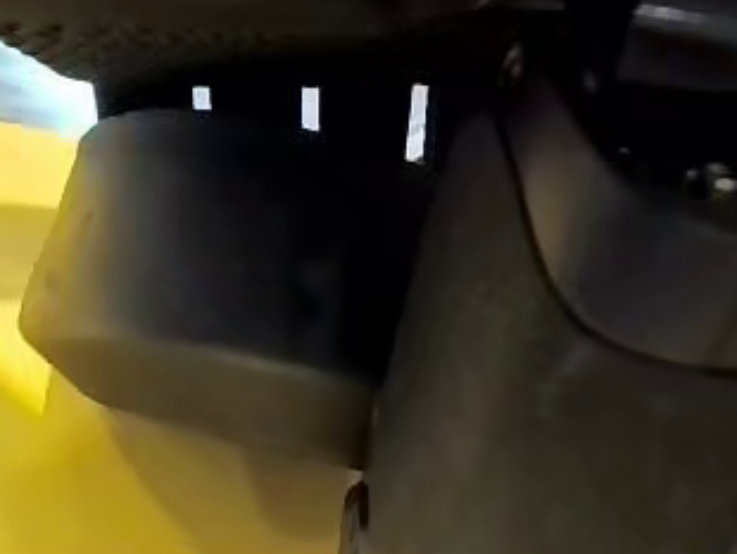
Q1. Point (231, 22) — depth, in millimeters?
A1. 57

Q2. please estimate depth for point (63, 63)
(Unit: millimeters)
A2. 76

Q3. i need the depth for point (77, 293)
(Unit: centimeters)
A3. 8.3

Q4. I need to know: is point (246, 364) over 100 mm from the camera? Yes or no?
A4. no

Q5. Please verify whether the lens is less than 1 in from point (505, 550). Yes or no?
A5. no

